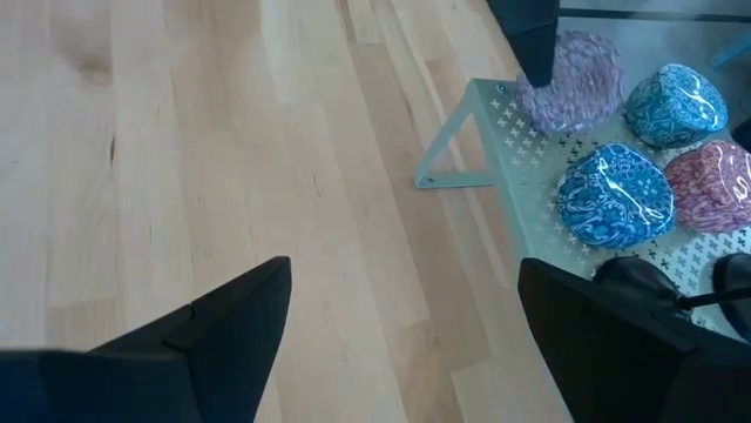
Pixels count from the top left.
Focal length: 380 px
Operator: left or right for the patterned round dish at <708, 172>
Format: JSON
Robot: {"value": "right"}
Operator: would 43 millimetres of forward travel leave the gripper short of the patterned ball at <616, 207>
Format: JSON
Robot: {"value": true}
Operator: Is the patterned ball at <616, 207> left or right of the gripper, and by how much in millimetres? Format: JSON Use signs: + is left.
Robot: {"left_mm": -127}
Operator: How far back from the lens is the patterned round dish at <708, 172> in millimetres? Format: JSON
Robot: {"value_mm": 256}
